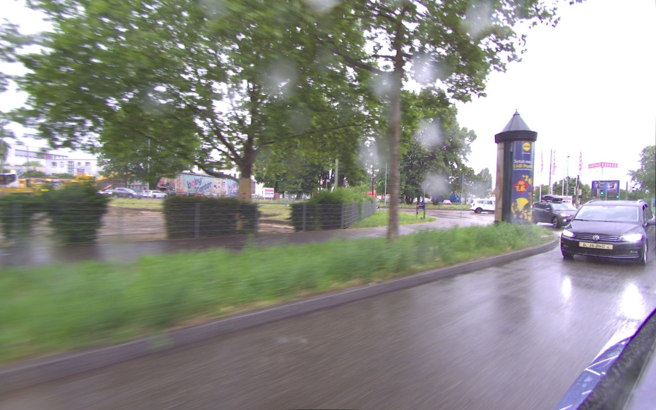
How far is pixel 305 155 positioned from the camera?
2182cm

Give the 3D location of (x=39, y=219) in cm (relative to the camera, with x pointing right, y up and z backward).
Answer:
(-831, -53, -993)

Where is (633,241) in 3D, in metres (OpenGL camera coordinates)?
(7.68, -0.95, -8.39)

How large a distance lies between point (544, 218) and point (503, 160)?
1102cm

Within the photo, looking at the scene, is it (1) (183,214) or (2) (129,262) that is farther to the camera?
(1) (183,214)

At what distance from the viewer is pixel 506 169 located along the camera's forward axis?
14.8m

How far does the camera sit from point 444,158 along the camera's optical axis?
240ft

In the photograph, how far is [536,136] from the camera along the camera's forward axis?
14.4 m

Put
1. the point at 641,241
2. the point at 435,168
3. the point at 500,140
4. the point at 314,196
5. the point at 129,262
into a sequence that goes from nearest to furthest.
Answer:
the point at 129,262 < the point at 641,241 < the point at 500,140 < the point at 314,196 < the point at 435,168

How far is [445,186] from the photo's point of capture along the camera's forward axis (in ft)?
215

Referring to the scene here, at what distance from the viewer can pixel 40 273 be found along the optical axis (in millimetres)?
5767

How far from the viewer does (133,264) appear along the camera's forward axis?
7.19 meters

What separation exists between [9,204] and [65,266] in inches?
196

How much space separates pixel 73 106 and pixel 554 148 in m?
66.5

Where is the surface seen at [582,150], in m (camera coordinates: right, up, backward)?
(48.25, 8.99, -63.14)

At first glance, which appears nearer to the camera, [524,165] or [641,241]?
[641,241]

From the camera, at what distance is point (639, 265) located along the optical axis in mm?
8213

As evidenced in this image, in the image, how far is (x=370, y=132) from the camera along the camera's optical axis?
50.5ft

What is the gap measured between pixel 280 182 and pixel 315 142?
57647 mm

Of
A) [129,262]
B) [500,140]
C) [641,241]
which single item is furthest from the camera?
[500,140]

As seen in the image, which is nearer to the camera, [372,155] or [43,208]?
[43,208]

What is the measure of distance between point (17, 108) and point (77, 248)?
8600 mm

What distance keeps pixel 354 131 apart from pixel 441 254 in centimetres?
1005
